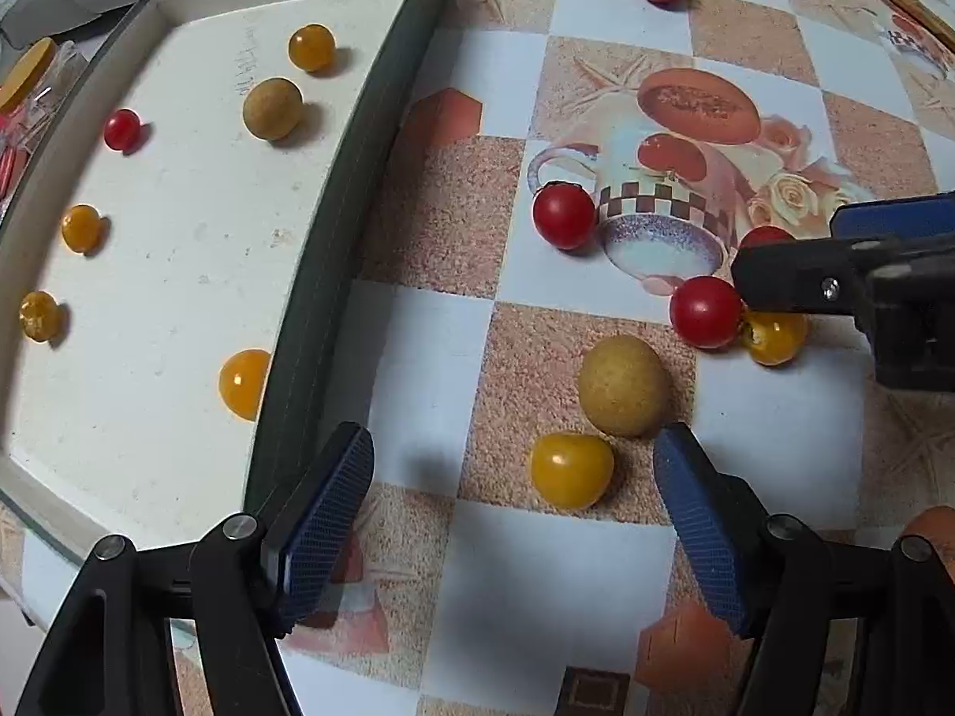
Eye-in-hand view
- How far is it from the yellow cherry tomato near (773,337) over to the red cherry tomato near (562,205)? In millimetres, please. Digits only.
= 76
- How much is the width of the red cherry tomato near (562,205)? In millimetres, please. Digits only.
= 20
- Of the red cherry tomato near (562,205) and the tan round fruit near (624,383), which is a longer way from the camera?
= red cherry tomato
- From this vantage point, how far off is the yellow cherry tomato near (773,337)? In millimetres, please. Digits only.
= 130
